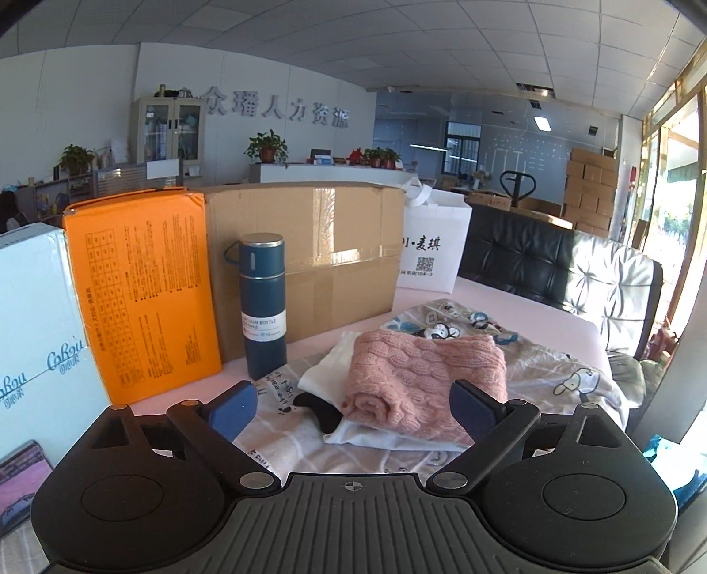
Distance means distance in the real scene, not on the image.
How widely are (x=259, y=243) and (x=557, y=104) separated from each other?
566.0 cm

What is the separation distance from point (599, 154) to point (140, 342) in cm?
428.8

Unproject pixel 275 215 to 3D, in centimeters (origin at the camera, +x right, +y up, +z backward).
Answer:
(-12.2, 13.6, -48.8)

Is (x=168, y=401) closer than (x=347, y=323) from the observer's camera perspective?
Yes

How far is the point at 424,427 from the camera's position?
1.142 ft

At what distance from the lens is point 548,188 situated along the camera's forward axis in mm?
5238

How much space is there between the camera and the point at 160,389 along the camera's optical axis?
426 mm

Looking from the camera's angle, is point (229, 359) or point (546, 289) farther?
point (546, 289)

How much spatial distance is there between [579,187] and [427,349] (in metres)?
3.882

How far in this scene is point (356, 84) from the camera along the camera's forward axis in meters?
5.064

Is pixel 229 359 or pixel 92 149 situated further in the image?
pixel 92 149

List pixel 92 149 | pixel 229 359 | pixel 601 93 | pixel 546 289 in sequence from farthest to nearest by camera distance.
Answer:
pixel 601 93 > pixel 92 149 > pixel 546 289 > pixel 229 359

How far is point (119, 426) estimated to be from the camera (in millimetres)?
74

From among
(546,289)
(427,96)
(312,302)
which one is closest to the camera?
(312,302)

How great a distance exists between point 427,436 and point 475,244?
1620 mm

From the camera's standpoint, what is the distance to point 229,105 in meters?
3.502

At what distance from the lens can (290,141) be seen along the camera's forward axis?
450.2cm

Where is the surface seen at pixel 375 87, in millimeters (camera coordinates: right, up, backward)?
(384, 3996, -5134)

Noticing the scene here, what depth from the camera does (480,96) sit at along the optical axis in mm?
4605

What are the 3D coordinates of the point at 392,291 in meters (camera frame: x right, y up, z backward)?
(0.083, 0.027, -0.731)

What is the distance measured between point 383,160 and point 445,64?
166.8cm

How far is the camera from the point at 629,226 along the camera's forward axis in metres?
3.296

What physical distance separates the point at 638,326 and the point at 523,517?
1.816 metres
